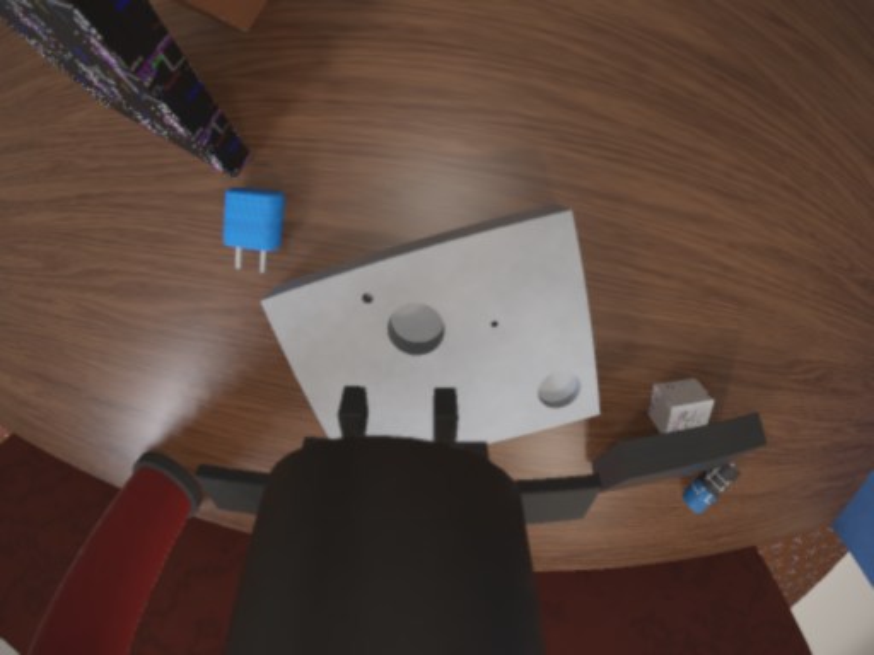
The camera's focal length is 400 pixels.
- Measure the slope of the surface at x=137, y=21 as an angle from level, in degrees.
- Approximately 90 deg.
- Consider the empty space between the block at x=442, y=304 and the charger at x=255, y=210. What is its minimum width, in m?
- Approximately 0.013 meters.
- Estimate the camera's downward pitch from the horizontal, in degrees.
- Approximately 66 deg.
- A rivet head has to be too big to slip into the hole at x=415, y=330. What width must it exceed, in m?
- Approximately 0.035 meters.
